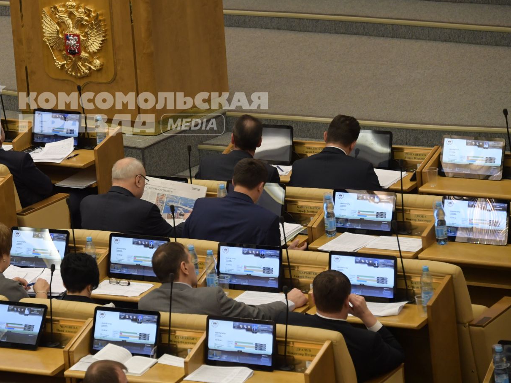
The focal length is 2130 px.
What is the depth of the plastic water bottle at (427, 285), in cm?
850.0
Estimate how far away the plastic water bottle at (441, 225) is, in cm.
970.3
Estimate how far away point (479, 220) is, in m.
9.711
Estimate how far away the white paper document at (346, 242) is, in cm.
982.0
